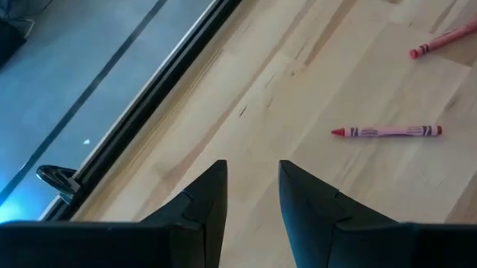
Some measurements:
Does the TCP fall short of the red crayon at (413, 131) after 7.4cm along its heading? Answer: Yes.
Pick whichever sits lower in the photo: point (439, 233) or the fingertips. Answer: In the photo, point (439, 233) appears lower than the fingertips.
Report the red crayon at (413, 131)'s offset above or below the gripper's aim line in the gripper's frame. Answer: Go 2.7cm down.
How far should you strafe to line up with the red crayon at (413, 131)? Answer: From here, 15.9cm to the right.
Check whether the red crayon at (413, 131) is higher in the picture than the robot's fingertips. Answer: Yes.
